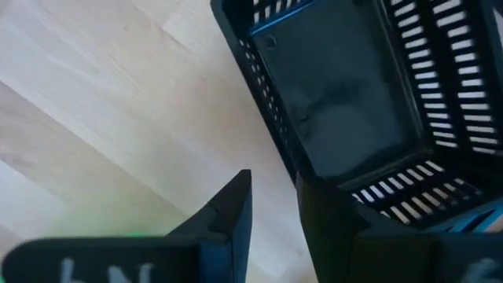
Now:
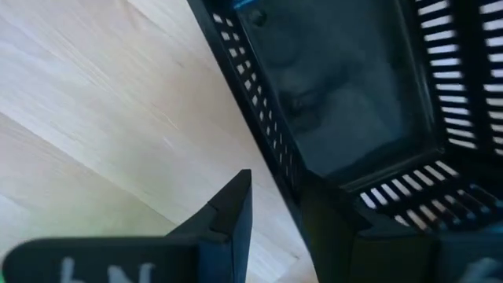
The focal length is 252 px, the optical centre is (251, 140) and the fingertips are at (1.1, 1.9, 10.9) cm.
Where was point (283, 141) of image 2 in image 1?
[292, 142]
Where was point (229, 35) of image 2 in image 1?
[249, 55]
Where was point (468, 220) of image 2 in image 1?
[452, 206]
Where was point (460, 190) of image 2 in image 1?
[446, 183]
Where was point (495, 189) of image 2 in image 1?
[476, 182]
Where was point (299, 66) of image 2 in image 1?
[305, 81]
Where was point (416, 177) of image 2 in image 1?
[408, 174]
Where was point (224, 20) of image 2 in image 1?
[245, 44]
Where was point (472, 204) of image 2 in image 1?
[456, 194]
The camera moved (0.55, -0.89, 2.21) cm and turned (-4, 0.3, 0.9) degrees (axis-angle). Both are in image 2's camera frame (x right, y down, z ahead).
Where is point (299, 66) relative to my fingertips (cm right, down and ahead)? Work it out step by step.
Same point in image 1: (305, 81)
Lens distortion: small
With the camera's turn undone = (305, 81) rotated by (4, -0.3, -0.9) degrees = (304, 61)
Parallax in x = 304 - 299 = 5 px, too small to triangulate
Estimated depth ≈ 13.5 cm
Right of the camera = (x - centre x) * depth / focal length = (299 - 251) * 13.5 / 252 = 2.6 cm
Down from the camera = (y - centre y) * depth / focal length = (66 - 140) * 13.5 / 252 = -4.0 cm
From the fingertips = (right, down, depth) - fingertips = (2.6, -4.0, 13.5) - (1.1, 1.9, 10.9) = (1.5, -5.9, 2.6) cm
Would closing now pinch that exact spot? no
